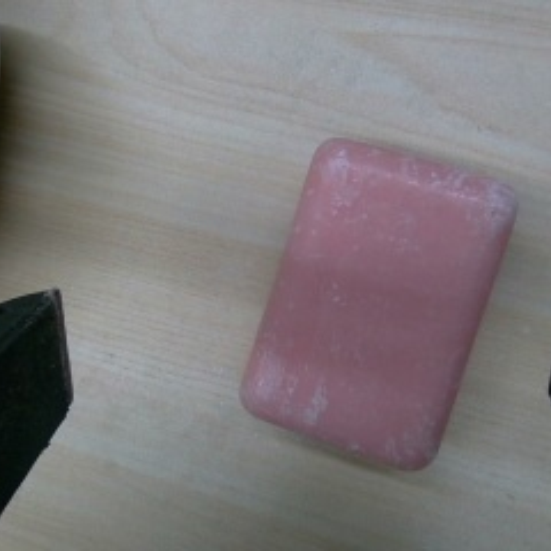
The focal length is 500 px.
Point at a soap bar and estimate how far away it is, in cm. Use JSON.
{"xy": [402, 223], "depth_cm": 12.1}
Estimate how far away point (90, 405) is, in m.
0.166
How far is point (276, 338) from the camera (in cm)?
12.6
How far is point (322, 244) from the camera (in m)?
0.124
